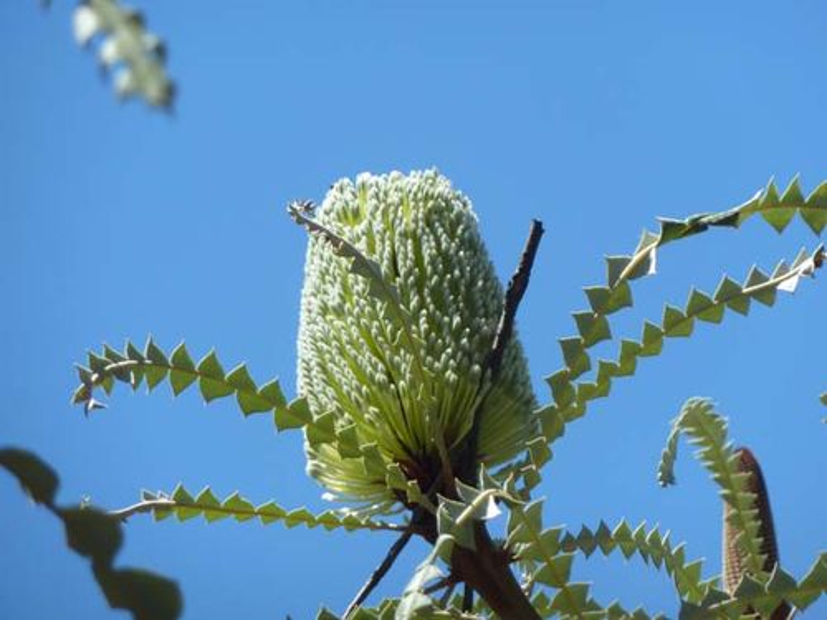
Query: Camera distance of the brown branch at (500, 343)? Roughly is fine. Tell me briefly.
Result: Roughly 0.64 meters from the viewpoint.
Query: How much farther away does the serrated leaf at (181, 369) sit than the spot at (93, 12)? Roughly is fine. Tell me briefly.
Result: 0.34 meters farther.
Query: The long green leaf at (243, 511) is how far from the camera? Roughly is fine. Tell me briefly.
Result: 0.64 meters from the camera.
Query: Depth estimate for the green flower cone at (404, 339), please. Roughly is fine. Answer in a sentence.
Result: I'd estimate 0.65 meters.
Query: Quick one: depth of the spot at (138, 367)? Roughly is fine. Answer in a sentence.
Result: I'd estimate 0.63 meters.
Query: The spot at (753, 521) — depth? Roughly is fine. Tell me briefly.
Result: 0.67 meters or so.
